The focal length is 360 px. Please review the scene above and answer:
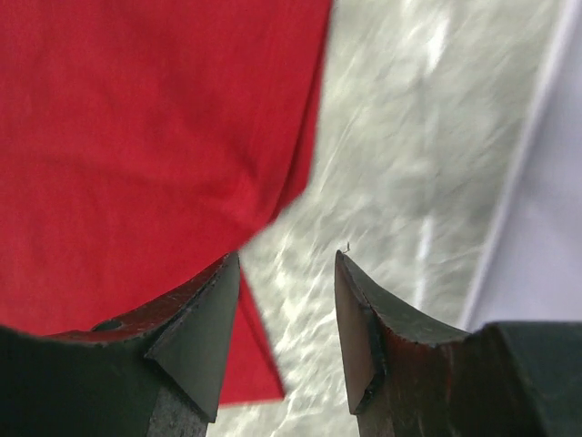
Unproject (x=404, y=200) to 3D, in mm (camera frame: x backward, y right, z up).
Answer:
(-214, 63, 9)

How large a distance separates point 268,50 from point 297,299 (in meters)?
0.15

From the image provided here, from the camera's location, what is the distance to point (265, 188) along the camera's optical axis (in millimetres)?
207

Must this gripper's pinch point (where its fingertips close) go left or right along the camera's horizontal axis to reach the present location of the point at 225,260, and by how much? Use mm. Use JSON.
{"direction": "left", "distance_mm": 22}

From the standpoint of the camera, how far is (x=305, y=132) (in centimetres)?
20.0

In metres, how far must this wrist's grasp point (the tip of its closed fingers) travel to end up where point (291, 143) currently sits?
0.08

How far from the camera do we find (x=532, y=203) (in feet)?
0.69

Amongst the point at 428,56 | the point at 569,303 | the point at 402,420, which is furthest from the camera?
the point at 569,303

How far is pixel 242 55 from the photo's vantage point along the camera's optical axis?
0.589 ft

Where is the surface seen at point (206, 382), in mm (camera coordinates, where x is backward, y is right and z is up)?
(-99, -25, -46)

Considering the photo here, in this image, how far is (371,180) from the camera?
0.688 feet

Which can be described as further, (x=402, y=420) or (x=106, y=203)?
(x=106, y=203)

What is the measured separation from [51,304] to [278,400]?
17.6cm

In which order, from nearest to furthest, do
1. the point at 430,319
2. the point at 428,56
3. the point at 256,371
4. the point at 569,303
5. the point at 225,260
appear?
the point at 430,319, the point at 225,260, the point at 428,56, the point at 569,303, the point at 256,371

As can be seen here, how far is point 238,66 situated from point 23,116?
0.12m

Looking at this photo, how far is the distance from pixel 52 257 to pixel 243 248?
124mm

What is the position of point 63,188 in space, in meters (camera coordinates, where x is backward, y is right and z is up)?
(-0.209, -0.139, 0.017)

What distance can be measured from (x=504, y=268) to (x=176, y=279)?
0.695 ft

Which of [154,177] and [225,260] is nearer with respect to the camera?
[225,260]

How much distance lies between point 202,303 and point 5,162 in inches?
7.38

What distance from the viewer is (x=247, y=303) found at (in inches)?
9.48

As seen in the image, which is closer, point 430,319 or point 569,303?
point 430,319

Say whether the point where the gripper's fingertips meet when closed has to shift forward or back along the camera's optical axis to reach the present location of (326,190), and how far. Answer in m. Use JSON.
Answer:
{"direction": "forward", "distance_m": 0.063}

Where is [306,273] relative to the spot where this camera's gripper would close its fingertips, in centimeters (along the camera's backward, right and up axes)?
(-8.4, 1.0, -1.8)

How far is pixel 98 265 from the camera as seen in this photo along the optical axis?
0.23 meters

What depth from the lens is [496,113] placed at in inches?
7.69

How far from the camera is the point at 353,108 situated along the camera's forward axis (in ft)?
0.64
